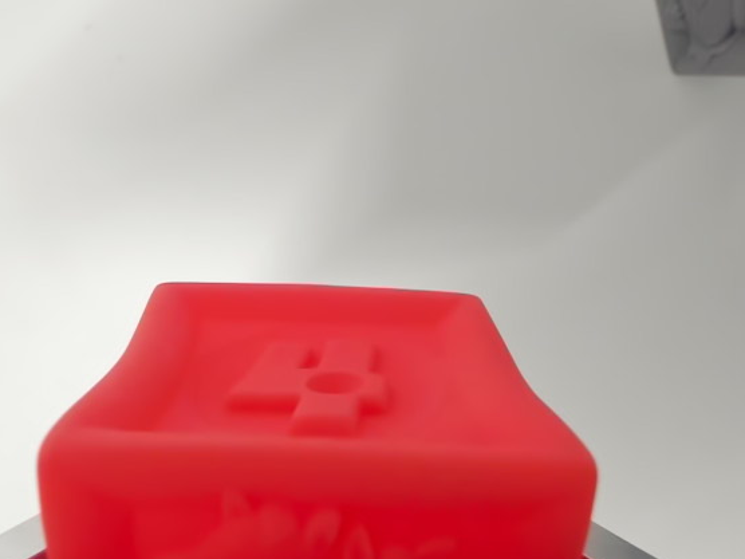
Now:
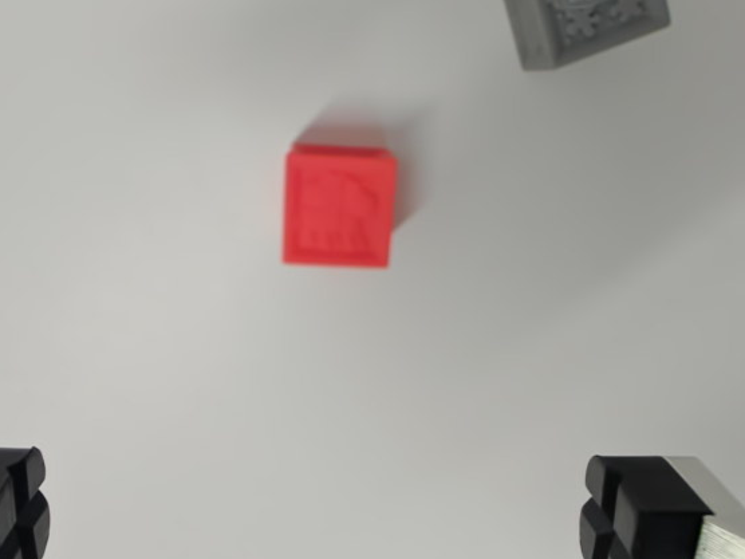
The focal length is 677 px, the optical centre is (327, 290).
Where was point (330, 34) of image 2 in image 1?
[303, 2]
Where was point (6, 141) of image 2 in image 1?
out of view
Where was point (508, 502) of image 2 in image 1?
out of view
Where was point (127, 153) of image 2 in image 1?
out of view
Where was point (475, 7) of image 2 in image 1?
out of view
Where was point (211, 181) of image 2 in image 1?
[84, 277]
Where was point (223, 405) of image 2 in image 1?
out of view
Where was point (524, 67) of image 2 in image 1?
[681, 68]
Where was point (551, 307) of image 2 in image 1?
[696, 490]
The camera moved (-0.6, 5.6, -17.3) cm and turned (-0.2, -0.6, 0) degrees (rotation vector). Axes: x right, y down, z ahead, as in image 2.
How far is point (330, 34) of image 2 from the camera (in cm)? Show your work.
Match in image 1: (303, 2)
Lens distortion: small
With the camera's turn undone = (303, 2) rotated by (0.2, 0.6, 0) degrees = (310, -1)
Disparity in y = -1 − 34 = -35 px
Pixels from centre = -1 − 290 = -291 px
Depth = (focal length × move down − pixels from centre × move ahead) ÷ disparity = (677 × 5.6 − (-291) × (-17.3)) ÷ (-35) = (3791.2 − 5034.3) ÷ (-35) = -1243.1 ÷ (-35) = 35.5 cm
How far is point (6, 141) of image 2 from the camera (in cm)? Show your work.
Match in image 1: out of view, so can't triangulate
Estimated depth ≈ 37.4 cm
